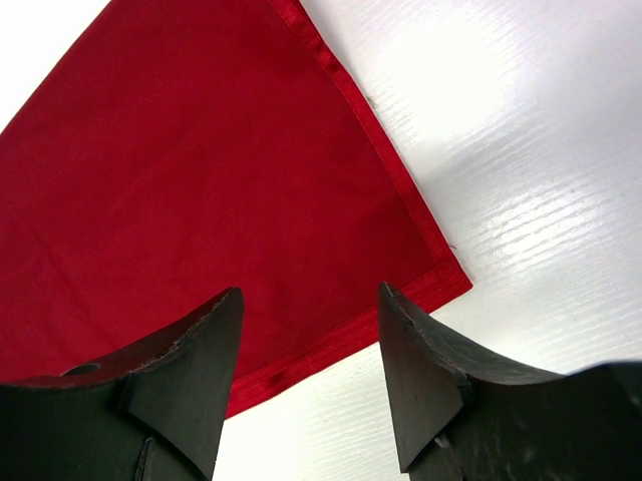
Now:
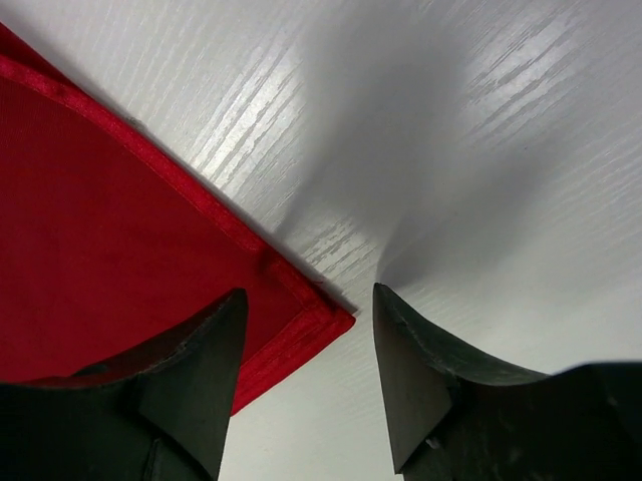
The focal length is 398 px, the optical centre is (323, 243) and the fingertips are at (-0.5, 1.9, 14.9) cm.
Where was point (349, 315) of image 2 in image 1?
[469, 281]
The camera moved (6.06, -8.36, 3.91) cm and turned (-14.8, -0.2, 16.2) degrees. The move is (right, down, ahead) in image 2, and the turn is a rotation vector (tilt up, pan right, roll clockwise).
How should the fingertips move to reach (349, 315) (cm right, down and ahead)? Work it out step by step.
Same point in image 1: (469, 281)
Lens distortion: small
Without the rotation = (469, 281) rotated by (14.8, 0.2, -16.2) degrees = (464, 135)
Disparity in y = 135 − 315 = -180 px
Pixels from centre = 135 − 243 = -108 px
Depth = (focal length × move down − pixels from centre × move ahead) ÷ disparity = (398 × (-8.36) − (-108) × 3.91) ÷ (-180) = (-3327.28 − (-422.28)) ÷ (-180) = -2905 ÷ (-180) = 16.1 cm
Right of the camera = (x − centre x) × depth ÷ focal length = (349 − 323) × 16.1 ÷ 398 = 1.1 cm
Down from the camera = (y − centre y) × depth ÷ focal length = (315 − 243) × 16.1 ÷ 398 = 2.9 cm
From the fingertips = (right, down, depth) − fingertips = (1.1, 2.9, 16.1) − (-0.5, 1.9, 14.9) = (1.6, 1.0, 1.2) cm
Would the fingertips close on that exact spot? maybe
